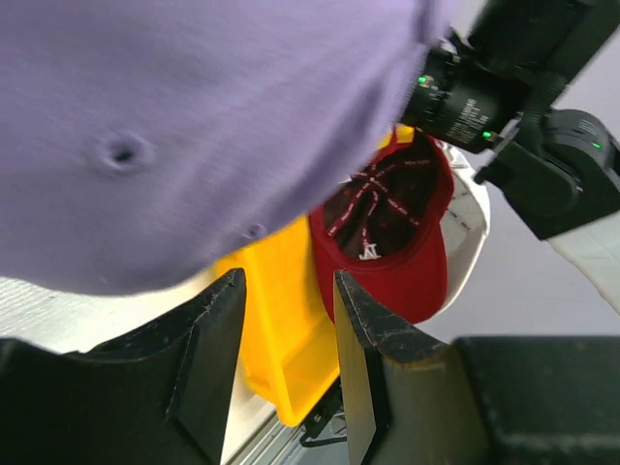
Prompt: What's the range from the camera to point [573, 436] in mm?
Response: 29 millimetres

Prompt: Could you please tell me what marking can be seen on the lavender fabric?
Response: The lavender fabric has a small, round, dark hole that looks like an eyelet.

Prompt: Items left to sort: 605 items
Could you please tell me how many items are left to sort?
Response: 605 items

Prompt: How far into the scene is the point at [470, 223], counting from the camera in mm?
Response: 534 millimetres

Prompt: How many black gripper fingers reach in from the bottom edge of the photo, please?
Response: Two fingers

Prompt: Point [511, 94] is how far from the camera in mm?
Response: 246 millimetres

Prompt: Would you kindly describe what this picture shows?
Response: A black gripper is close to a piece of lavender fabric, with a red cap, a yellow tray and part of another black robotic device beyond it.

